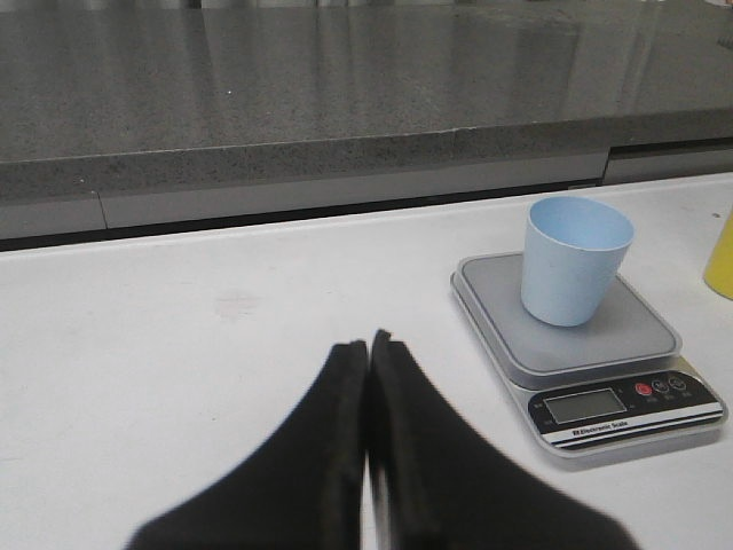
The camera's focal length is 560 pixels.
[request] Guess the length of the cup @ 578,237. Use inches. Digits only.
[reply] 4.0
[request] Checking: how far is the cup @ 578,237 from my camera right now, in inches? Digits only.
[reply] 17.8
